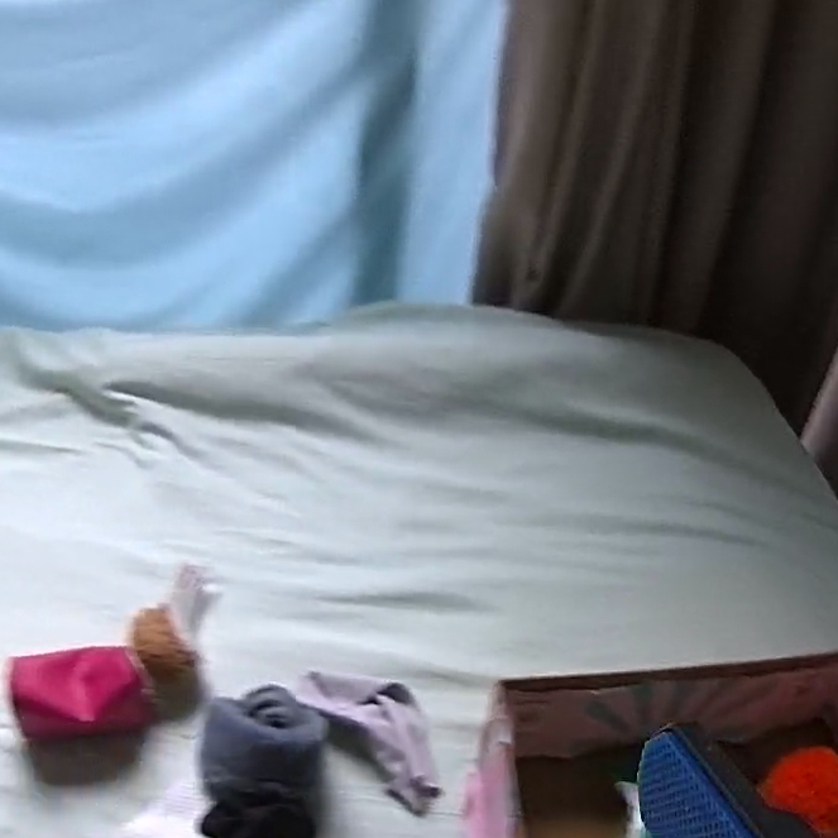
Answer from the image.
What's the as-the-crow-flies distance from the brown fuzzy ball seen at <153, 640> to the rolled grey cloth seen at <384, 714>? roughly 7.0 inches
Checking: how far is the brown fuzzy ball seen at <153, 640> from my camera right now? The camera is 21.9 inches from the brown fuzzy ball seen at <153, 640>.
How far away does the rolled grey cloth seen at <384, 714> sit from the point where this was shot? Close to 21.8 inches.
